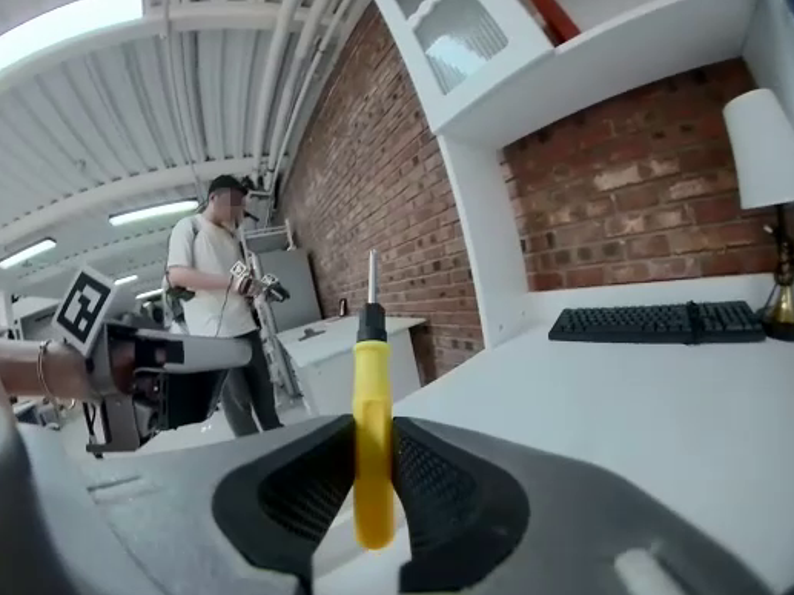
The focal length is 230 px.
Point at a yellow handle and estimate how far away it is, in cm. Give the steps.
Pixel: (370, 420)
Endpoints: (353, 400), (392, 400)
Size in pixels = 392 − 353 = 39 px
Actual size ≈ 1.9 cm
Depth = focal length × actual size / size in pixels = 230 × 1.9 / 39 = 11.2 cm
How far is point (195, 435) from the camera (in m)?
1.605
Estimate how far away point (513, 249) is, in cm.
57.3
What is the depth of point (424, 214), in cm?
96.4
